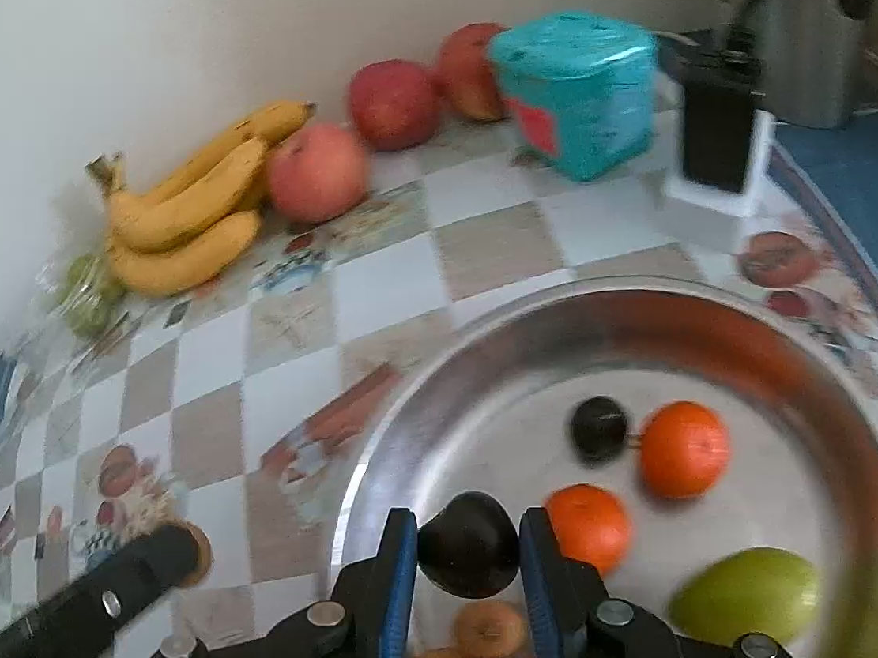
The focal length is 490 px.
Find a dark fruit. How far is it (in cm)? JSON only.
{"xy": [466, 548], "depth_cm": 11.8}
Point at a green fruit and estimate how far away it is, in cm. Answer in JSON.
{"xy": [761, 588], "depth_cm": 12.8}
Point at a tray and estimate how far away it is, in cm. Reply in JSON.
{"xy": [480, 416], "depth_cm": 21.5}
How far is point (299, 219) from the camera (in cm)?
31.0
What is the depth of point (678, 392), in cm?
19.7
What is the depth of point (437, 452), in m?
0.211
